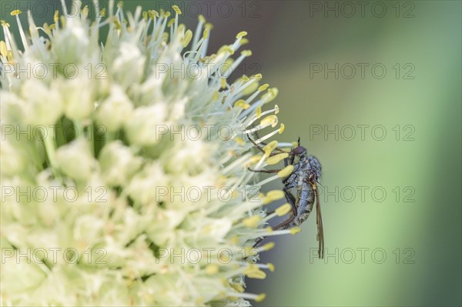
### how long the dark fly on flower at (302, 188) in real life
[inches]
0.5 inches.

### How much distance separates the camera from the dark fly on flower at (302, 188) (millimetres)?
107 millimetres.

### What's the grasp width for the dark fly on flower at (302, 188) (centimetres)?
0.3 centimetres.

